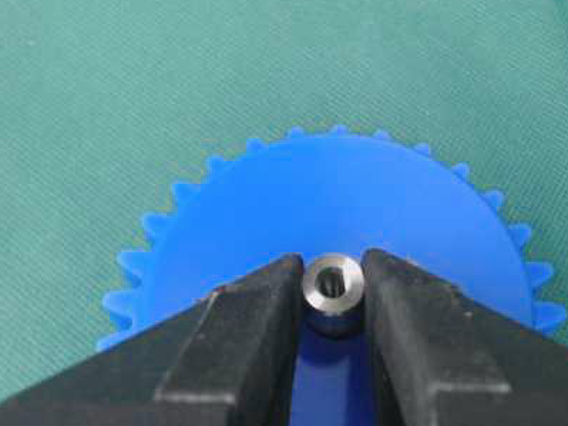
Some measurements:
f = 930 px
does the gear located at column 309, row 208 sit further than 300 mm away from the lens
Reply YES or NO. It may not be in the frame, in which case answer "can't see it". NO.
i need the depth for the surface at column 27, row 49
In mm, please. Roughly is fine. Leave out the unit. 222
Any idea how far the surface at column 27, row 203 is from the surface at column 416, row 160? In mm, please. Roughly is fine. Leave out the unit. 88
